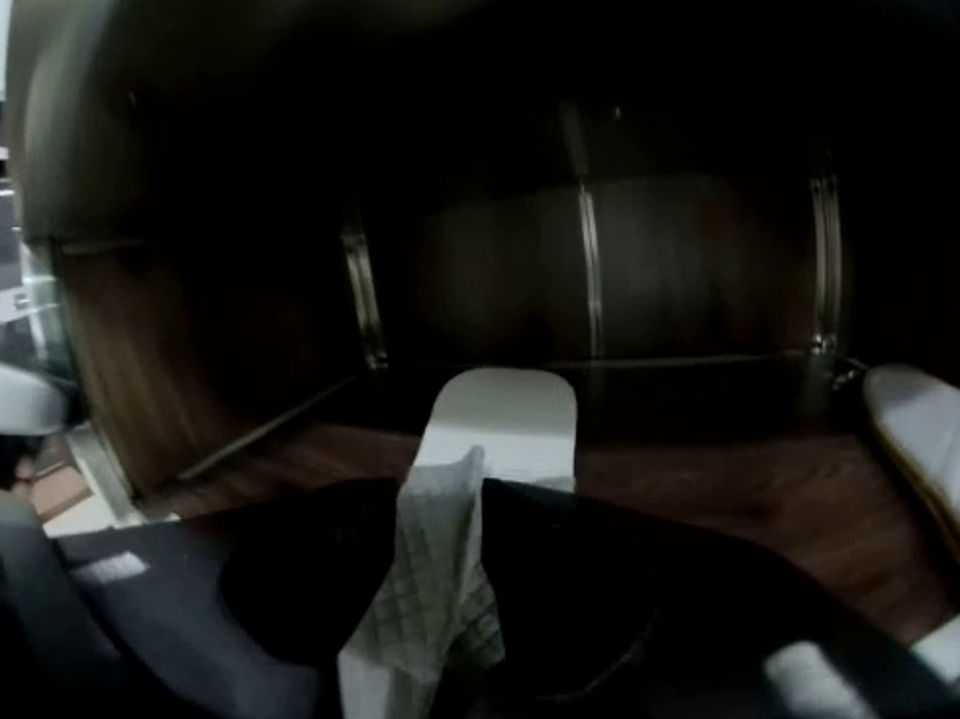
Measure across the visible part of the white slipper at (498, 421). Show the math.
Physical size ≈ 10.6 cm
Opposite edges: (432, 410), (575, 434)
Apparent size = √((575 - 432)² + (434 - 410)²) = 145 px
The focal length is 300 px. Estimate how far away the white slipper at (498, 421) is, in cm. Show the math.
Depth = focal length · physical size / apparent size = 300 · 10.6 / 145 = 21.9 cm
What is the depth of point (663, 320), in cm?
32.5
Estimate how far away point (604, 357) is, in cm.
36.5
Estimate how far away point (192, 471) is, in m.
0.228
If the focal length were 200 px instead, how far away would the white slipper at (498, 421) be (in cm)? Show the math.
Depth = focal length · physical size / apparent size = 200 · 10.6 / 145 = 14.6 cm
